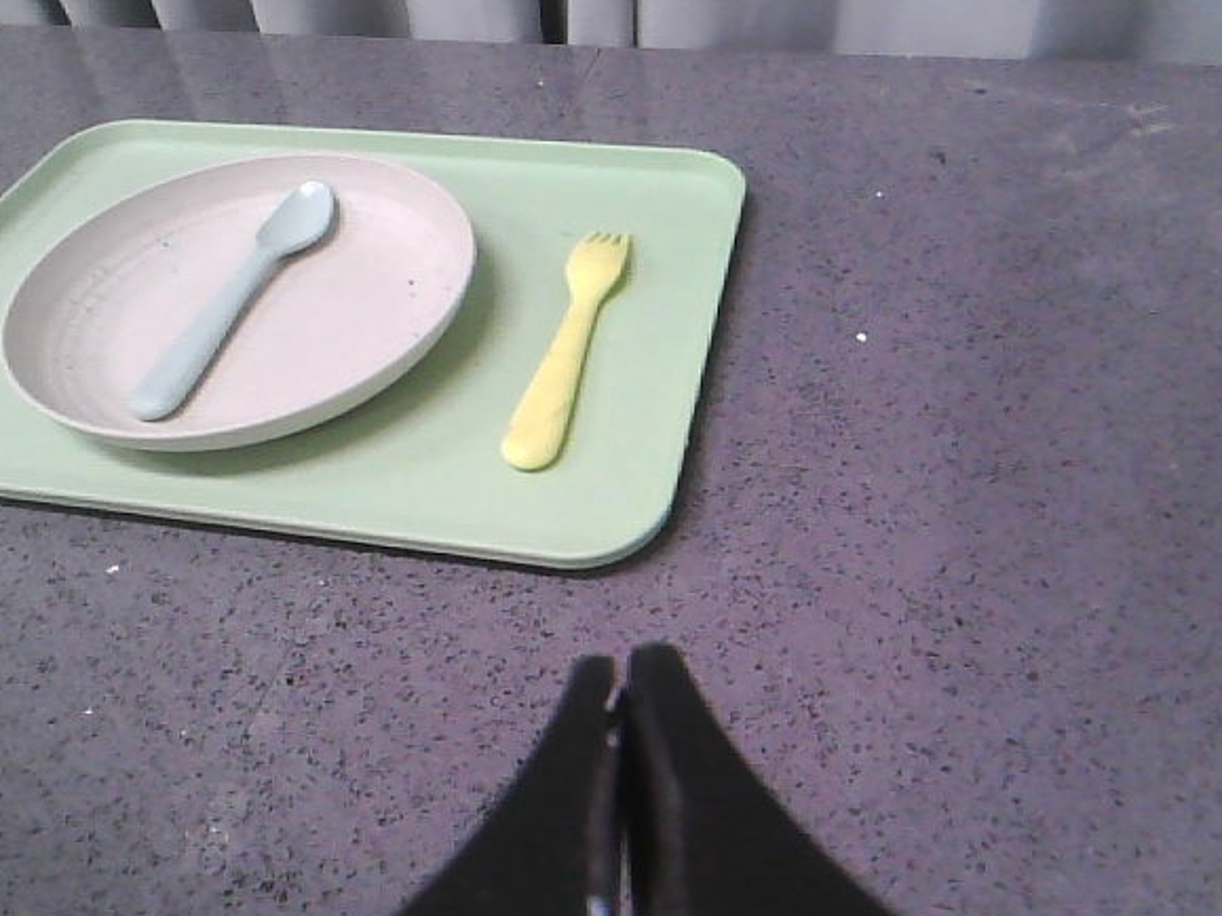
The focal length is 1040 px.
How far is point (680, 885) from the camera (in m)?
0.07
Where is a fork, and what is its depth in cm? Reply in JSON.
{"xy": [535, 433], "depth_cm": 39.9}
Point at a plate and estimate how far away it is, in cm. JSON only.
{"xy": [353, 311], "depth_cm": 46.3}
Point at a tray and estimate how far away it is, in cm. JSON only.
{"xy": [408, 471], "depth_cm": 39.7}
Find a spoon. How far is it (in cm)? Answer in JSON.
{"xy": [300, 218], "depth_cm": 50.3}
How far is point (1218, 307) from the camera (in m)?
0.44
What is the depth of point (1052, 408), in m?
0.40
